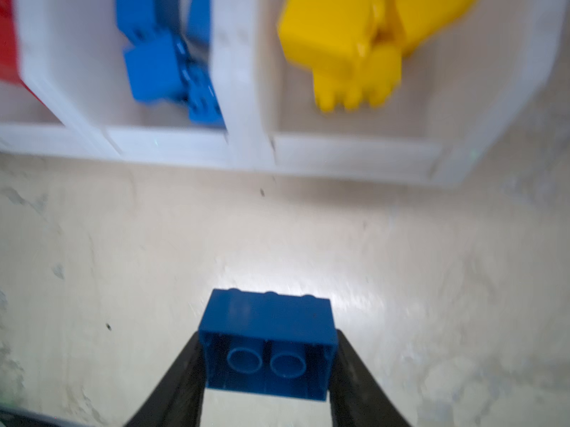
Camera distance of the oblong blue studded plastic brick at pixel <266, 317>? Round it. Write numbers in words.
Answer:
eight centimetres
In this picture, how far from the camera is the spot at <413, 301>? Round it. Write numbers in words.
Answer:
nineteen centimetres
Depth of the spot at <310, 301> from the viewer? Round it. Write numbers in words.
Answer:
eight centimetres
